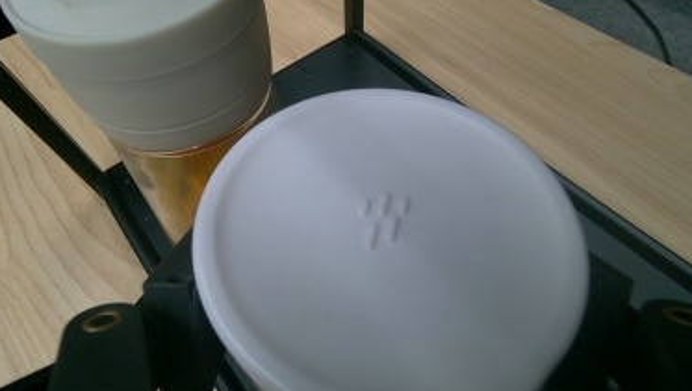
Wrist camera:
### What's the depth to the point at (138, 47), in centimeters? Leave out the unit.
7.9

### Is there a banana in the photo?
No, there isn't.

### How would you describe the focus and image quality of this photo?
The image is slightly soft and grainy, though the main shapes are still clear.

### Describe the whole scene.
A round white lid with a small raised pattern of short marks fills the middle of the view, between black gripper parts at the bottom edge. Behind it to the left is a container with a pale ridged top and a shiny amber lower part. They are in or over a dark rack-like frame on a light wood-grain surface, with a bit of grey and a dark cable in the top right corner.

